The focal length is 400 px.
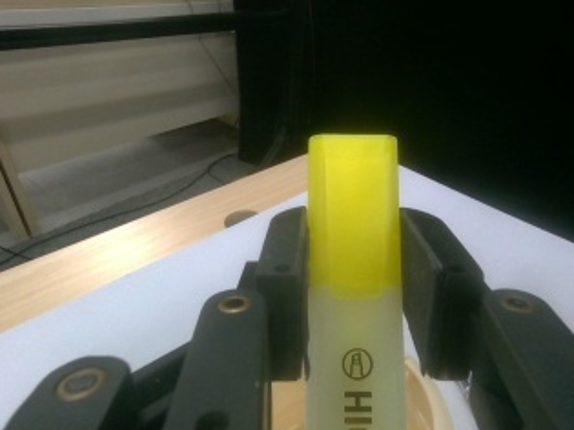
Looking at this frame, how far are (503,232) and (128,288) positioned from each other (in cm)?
41.9

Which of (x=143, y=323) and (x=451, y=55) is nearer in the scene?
(x=143, y=323)

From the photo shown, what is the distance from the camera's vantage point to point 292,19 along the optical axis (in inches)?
50.83

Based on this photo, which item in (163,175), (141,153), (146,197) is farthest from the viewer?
(141,153)

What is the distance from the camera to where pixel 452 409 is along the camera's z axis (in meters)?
0.277

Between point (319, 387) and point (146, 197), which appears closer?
point (319, 387)

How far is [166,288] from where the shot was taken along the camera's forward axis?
36.4 cm

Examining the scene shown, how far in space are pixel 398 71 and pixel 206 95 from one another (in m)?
0.943

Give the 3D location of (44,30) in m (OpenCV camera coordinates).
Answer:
(-0.537, -0.412, 0.917)

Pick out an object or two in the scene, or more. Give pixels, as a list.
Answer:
- yellow highlighter [354, 299]

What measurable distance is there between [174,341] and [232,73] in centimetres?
162.1

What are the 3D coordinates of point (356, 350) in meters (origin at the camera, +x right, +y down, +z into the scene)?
(0.015, 0.028, 0.082)

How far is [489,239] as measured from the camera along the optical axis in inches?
17.59

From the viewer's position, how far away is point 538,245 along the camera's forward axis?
1.453 feet

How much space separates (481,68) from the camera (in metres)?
0.824

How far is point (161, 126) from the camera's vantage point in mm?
1615

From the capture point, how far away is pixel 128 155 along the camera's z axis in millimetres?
1941

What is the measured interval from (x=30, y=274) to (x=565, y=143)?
2.851ft
